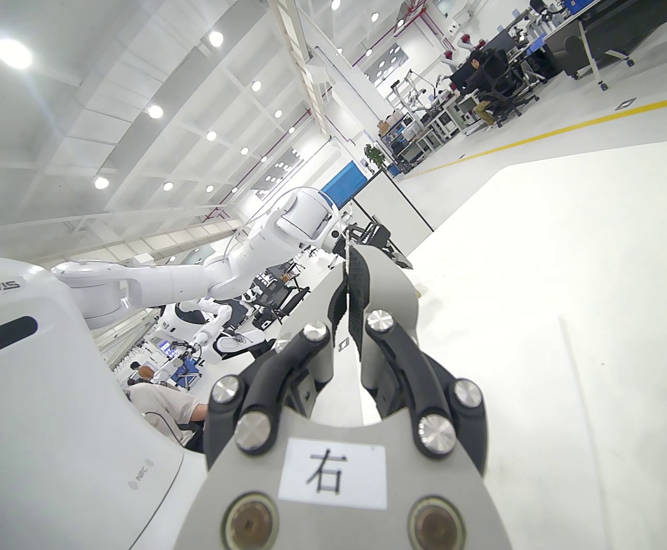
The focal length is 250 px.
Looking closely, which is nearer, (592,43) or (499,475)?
(499,475)

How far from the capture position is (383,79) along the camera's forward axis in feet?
19.09

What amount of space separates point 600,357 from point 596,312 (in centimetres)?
5.2

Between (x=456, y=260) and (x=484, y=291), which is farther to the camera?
(x=456, y=260)

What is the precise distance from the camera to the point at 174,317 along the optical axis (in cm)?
176.7

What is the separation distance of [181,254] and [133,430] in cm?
662.6

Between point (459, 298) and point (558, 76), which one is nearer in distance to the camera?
point (459, 298)

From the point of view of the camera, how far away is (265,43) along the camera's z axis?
3.88m

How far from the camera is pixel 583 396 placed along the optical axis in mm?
192

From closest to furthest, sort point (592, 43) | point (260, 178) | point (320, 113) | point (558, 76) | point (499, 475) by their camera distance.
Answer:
point (499, 475)
point (592, 43)
point (558, 76)
point (320, 113)
point (260, 178)

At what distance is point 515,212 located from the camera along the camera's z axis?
1.545 ft

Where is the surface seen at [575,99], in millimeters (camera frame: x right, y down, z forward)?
(2464, -1642, 2426)

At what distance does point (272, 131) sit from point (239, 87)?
171.4 cm

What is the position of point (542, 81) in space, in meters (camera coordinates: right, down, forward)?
(3.193, -2.759, 3.700)

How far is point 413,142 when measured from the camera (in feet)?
18.73

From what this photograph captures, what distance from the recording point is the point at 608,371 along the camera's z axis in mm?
191

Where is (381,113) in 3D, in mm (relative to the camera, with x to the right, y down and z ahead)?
(838, -2806, 4810)

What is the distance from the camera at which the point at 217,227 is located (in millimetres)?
6551

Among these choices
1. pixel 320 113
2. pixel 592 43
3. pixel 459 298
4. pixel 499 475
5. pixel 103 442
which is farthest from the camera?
pixel 320 113

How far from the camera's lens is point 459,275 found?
1.517 ft

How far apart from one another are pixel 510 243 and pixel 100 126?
14.716 ft

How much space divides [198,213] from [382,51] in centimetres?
589.0

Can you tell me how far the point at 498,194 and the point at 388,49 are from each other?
274.31 inches
